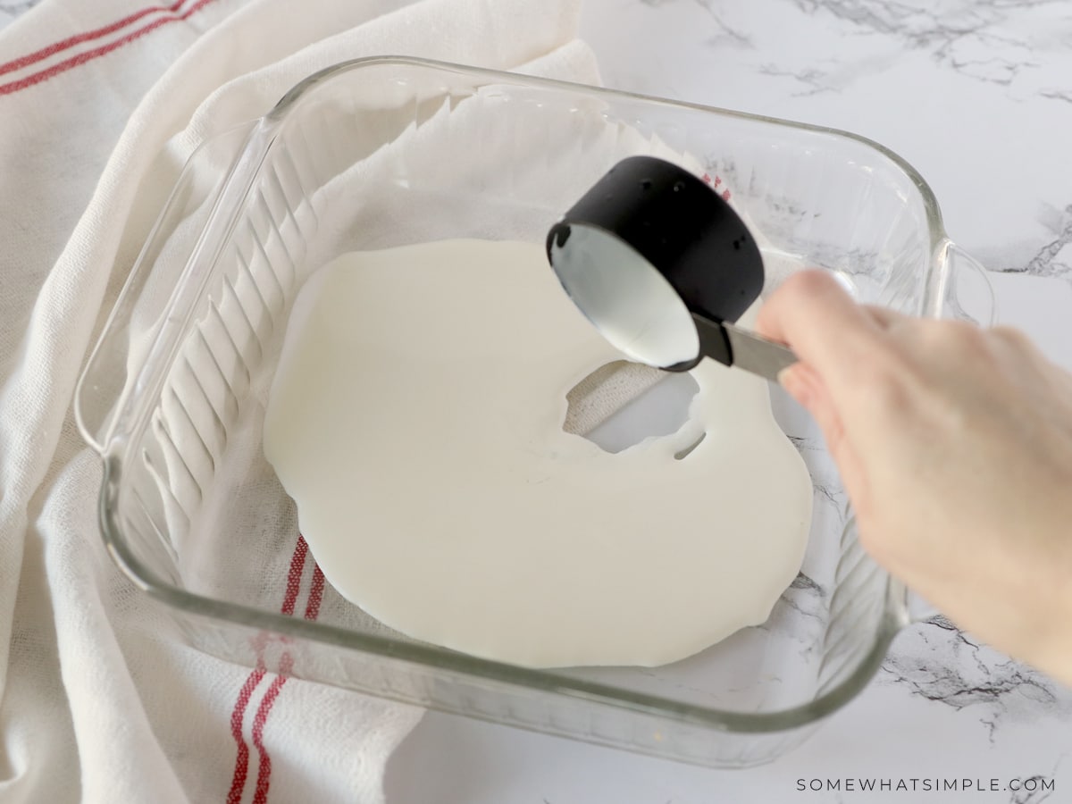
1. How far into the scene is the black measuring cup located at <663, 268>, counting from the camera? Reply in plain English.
The black measuring cup located at <663, 268> lies at roughly 41.3 centimetres from the camera.
